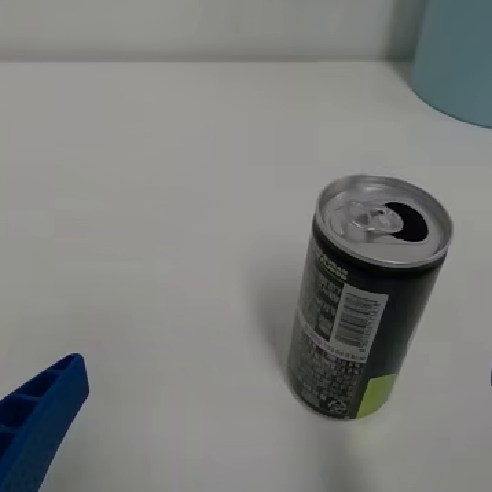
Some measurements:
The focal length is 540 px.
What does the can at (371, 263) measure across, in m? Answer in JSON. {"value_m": 0.048}
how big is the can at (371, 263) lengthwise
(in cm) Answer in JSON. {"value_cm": 11.0}
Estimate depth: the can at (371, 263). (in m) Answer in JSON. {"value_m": 0.188}
